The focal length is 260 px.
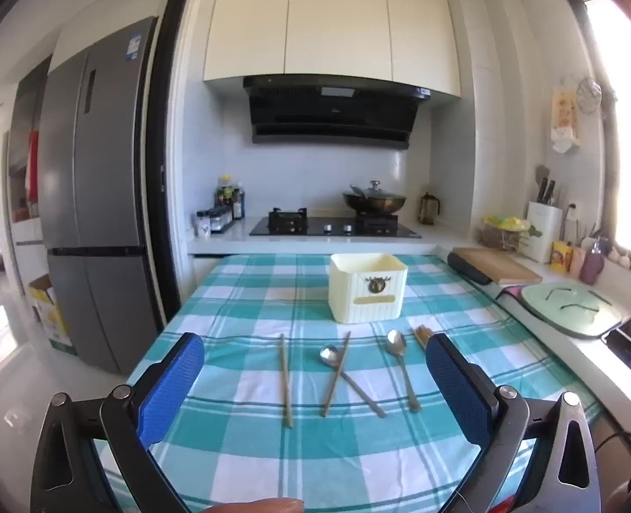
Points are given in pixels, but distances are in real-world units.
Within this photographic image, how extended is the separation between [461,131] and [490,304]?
3.001 ft

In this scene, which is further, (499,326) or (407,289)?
(407,289)

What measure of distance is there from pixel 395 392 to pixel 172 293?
0.928m

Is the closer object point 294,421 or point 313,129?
point 294,421

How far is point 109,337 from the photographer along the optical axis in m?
1.039

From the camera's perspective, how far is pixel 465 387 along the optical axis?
73mm

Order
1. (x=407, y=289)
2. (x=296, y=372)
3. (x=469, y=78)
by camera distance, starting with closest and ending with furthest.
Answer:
(x=296, y=372), (x=407, y=289), (x=469, y=78)

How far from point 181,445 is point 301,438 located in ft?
0.538

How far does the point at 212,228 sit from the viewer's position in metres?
1.083

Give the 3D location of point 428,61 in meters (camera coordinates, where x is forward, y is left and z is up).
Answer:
(0.944, -0.555, 0.960)

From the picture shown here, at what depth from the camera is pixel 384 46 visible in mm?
921

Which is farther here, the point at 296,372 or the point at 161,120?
the point at 161,120

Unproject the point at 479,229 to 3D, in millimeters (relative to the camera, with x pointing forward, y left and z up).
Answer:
(1077, -781, 132)

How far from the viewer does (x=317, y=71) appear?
3.149ft

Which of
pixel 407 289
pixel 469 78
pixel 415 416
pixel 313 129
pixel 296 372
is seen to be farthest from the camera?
pixel 313 129

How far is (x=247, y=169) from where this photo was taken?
4.720 ft

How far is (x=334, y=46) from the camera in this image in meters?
0.919

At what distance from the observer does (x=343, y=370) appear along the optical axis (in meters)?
0.425

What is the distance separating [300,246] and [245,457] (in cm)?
80.4

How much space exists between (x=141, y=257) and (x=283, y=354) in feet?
2.685

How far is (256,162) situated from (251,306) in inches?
41.64

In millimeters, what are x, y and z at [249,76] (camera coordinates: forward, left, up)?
(955, 293, 808)

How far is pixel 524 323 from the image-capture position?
487 millimetres
